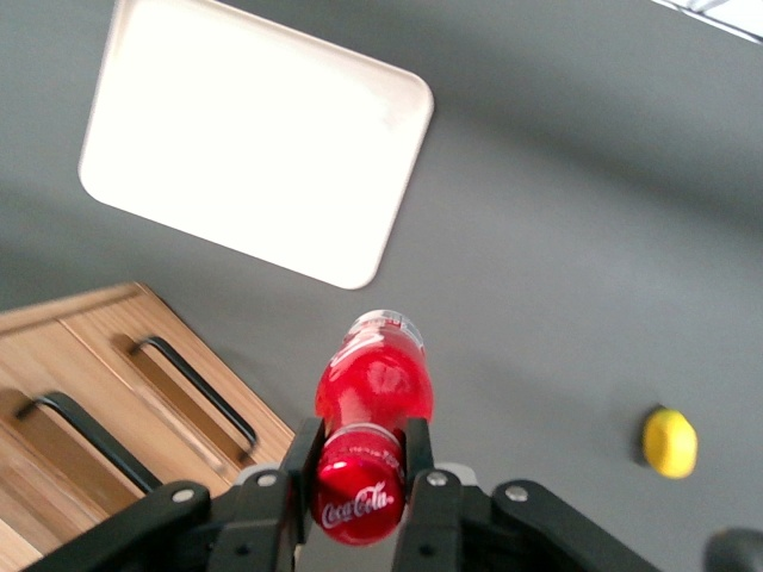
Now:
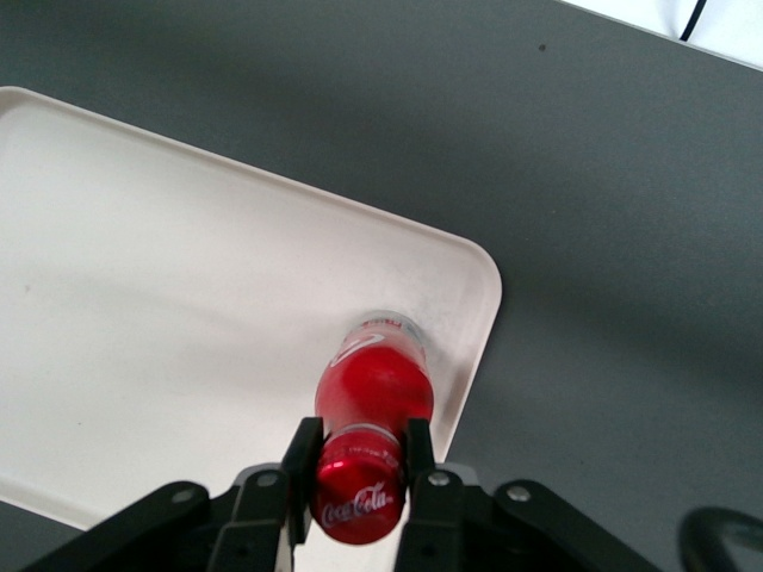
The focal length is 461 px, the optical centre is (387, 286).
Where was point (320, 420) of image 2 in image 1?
on the gripper
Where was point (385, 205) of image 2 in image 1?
[368, 52]
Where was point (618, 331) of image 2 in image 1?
[499, 128]
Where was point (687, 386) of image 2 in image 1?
[536, 161]
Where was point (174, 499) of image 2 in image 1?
on the gripper
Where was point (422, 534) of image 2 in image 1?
on the gripper
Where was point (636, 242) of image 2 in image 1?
[511, 75]
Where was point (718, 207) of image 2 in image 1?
[560, 55]
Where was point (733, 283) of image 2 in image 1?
[566, 100]
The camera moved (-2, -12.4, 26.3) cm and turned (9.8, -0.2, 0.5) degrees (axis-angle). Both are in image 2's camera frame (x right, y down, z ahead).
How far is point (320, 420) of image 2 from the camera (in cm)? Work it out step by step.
Match in image 1: it moves with the camera, so can't triangulate
Depth ≈ 15.0 cm
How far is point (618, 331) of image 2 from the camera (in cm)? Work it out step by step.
Match in image 1: (499, 128)
Lens distortion: small
Corrected for the turn = (499, 128) rotated by (-9.8, 0.2, -0.5) degrees = (495, 211)
Parallax in x = 495 - 618 = -123 px
Pixels from centre = 495 - 387 = 108 px
Depth = (focal length · move right - pixels from centre · move ahead) / parallax = (461 · (-2) - 108 · 26.3) / (-123) = (-922 - 2840.4) / (-123) = -3762.4 / (-123) = 30.6 cm
